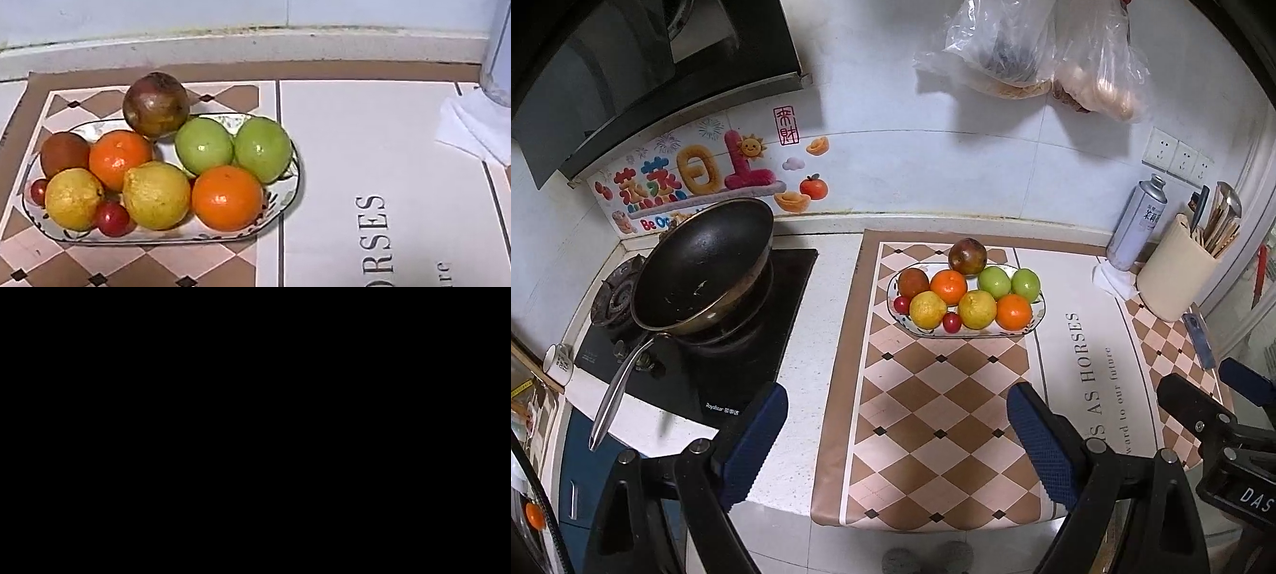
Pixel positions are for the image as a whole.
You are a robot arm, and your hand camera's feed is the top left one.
Relative to the camera, the oval white plate at pixel (285, 195) sits at a depth of 470 mm.
The dark red-brown fruit at pixel (154, 104) is approximately 65 mm in width.
